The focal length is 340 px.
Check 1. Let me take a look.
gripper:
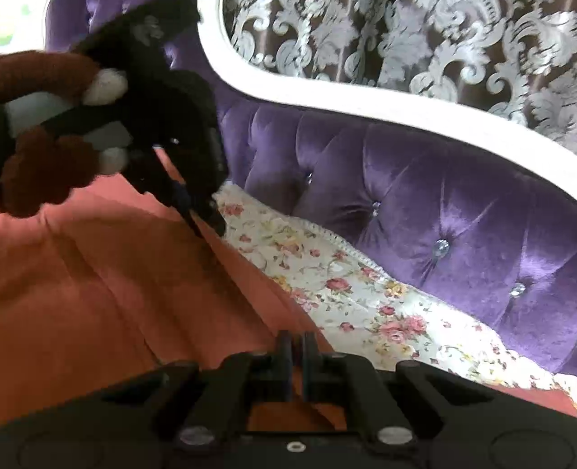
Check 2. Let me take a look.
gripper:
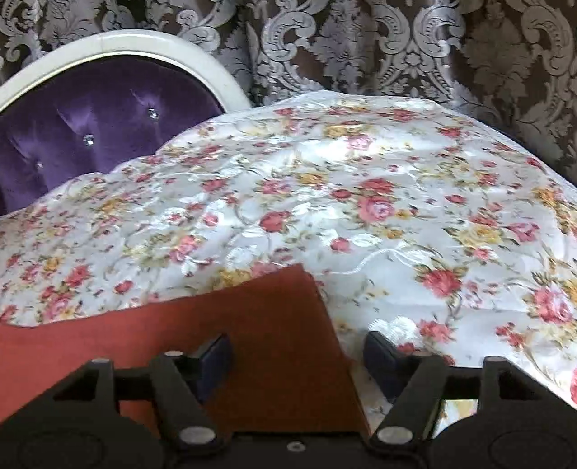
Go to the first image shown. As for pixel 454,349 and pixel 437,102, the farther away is pixel 437,102.
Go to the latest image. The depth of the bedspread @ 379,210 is 0.206 m.
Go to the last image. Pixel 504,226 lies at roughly 0.182 m from the camera.
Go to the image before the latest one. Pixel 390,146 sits 0.340 m from the camera.
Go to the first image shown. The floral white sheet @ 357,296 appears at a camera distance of 0.296 m.
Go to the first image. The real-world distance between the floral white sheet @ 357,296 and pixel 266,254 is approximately 0.094 m.
